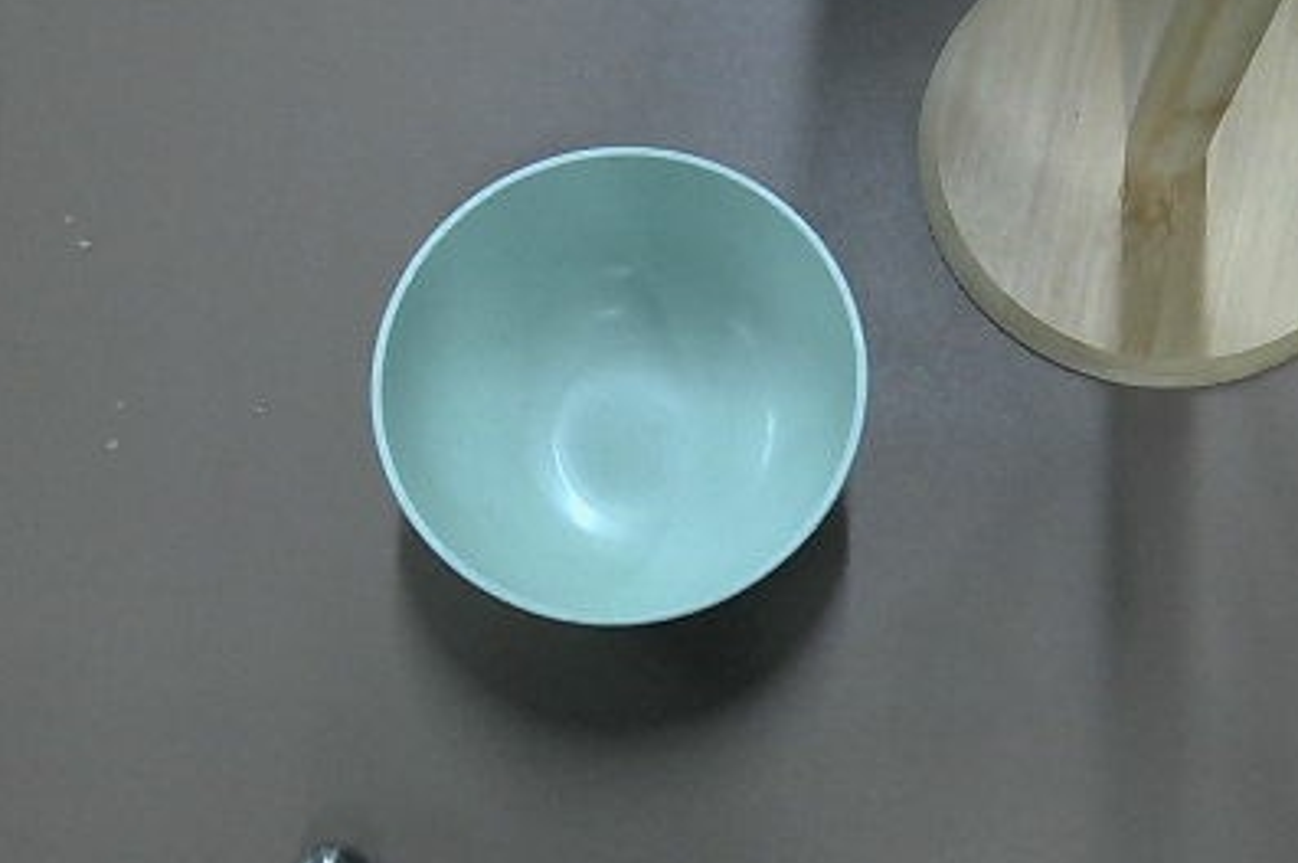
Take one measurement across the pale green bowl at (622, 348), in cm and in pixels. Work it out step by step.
Actual span ~ 13.3 cm
Edge pixels: (374, 385), (864, 385)
Span in pixels = 864 - 374 = 490 px
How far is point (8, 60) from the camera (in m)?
0.49
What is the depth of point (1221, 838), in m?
0.43
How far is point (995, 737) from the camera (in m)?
0.44
